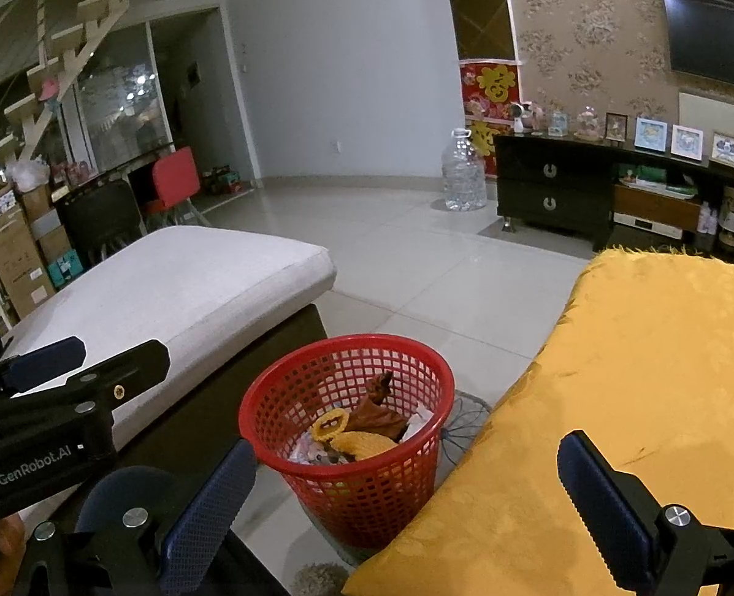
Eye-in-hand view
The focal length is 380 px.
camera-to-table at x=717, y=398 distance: 24 cm
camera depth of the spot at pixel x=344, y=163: 278 cm
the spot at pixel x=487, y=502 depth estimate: 23 cm
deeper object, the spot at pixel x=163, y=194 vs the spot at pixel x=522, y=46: the spot at pixel x=163, y=194
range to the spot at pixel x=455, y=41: 167 cm
